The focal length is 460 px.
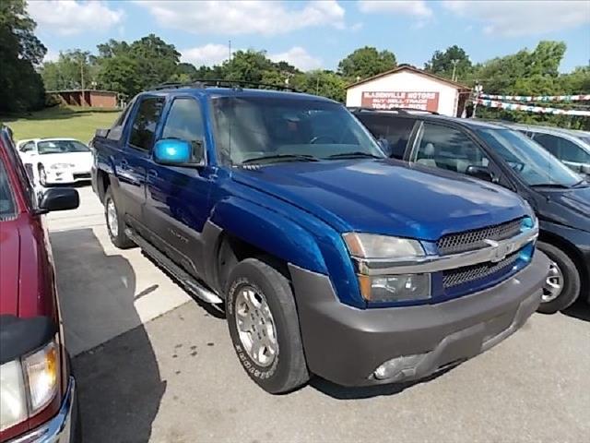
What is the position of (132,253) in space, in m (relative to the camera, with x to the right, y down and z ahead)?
(-1.96, 0.38, 5.60)

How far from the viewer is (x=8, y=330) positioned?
62.9 inches

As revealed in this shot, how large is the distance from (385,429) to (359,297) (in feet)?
2.96

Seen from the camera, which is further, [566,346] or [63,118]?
[63,118]

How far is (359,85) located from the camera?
3888 centimetres

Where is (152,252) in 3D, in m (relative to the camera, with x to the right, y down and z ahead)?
(-1.36, 0.29, 4.41)

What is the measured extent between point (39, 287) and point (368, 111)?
17.3 feet

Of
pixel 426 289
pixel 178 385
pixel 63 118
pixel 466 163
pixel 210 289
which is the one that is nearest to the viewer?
pixel 426 289

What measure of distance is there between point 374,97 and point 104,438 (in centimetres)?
3697

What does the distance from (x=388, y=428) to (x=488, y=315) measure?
2.81 feet

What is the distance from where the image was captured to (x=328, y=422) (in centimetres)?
268

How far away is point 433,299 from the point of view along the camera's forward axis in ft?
7.87

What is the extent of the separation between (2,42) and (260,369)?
6296 centimetres

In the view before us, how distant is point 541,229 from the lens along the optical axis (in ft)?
13.9

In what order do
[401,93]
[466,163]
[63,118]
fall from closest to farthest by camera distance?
[466,163] → [401,93] → [63,118]

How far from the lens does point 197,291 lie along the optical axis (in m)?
3.58

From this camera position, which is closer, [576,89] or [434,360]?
[434,360]

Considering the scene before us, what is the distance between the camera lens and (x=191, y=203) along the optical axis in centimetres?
349

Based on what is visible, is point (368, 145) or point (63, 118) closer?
point (368, 145)

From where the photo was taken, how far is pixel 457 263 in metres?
2.42

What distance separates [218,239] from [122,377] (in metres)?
1.09

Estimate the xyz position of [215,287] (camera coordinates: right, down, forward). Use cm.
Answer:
(-58, 48, 339)

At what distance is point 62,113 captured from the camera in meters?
57.8
